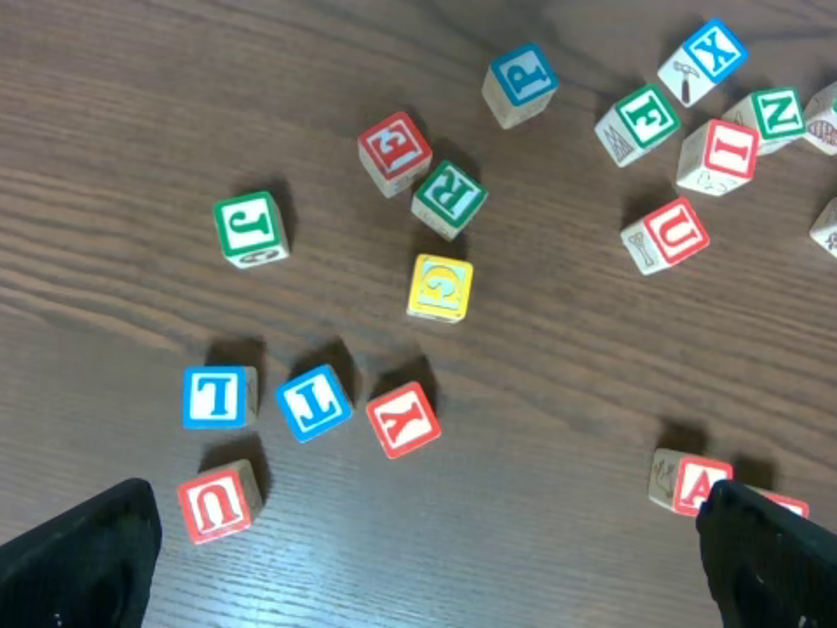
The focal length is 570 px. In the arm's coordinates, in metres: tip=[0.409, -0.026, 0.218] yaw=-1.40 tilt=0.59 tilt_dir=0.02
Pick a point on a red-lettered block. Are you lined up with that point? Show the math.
Red-lettered block: pixel (403, 417)
Where the gripper would land: (383, 428)
Offset right in the image ≈ 0.010 m
Offset up in the image ≈ 0.005 m
Image right, in the arm's axes = (cos(yaw), sin(yaw)) = (cos(-1.40), sin(-1.40)) = (0.170, -0.985)
Image up, in the arm's axes = (-sin(yaw), cos(yaw)) = (0.985, 0.170)
Move = offset right × image right + offset up × image up = 0.010 × (0.170, -0.985) + 0.005 × (0.985, 0.170) = (0.007, -0.009) m
New position = tip + move = (0.409, -0.026) + (0.007, -0.009) = (0.416, -0.035) m
Distance to move = √(0.007² + (-0.009)²) = 0.011 m
Lined up (within 0.02 m)? 0.011 < 0.02, so yes
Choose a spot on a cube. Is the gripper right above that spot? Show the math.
Cube: pixel (712, 53)
Where the gripper would land: (383, 428)
Offset right in the image ≈ 0.182 m
Offset up in the image ≈ 0.211 m
Image right, in the arm's axes = (cos(yaw), sin(yaw)) = (cos(-1.40), sin(-1.40)) = (0.170, -0.985)
Image up, in the arm's axes = (-sin(yaw), cos(yaw)) = (0.985, 0.170)
Move = offset right × image right + offset up × image up = 0.182 × (0.170, -0.985) + 0.211 × (0.985, 0.170) = (0.239, -0.143) m
New position = tip + move = (0.409, -0.026) + (0.239, -0.143) = (0.648, -0.169) m
Distance to move = √(0.239² + (-0.143)²) = 0.279 m
Lined up (within 0.02 m)? 0.279 ≥ 0.02, so no
